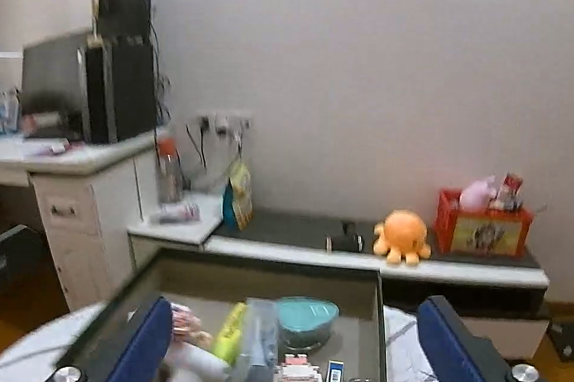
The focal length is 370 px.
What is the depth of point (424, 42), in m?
1.170
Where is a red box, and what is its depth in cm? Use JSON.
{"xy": [485, 232], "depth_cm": 114.4}
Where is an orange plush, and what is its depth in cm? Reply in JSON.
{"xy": [401, 235], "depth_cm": 112.4}
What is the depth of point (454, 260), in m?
1.134
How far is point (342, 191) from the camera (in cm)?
142.6
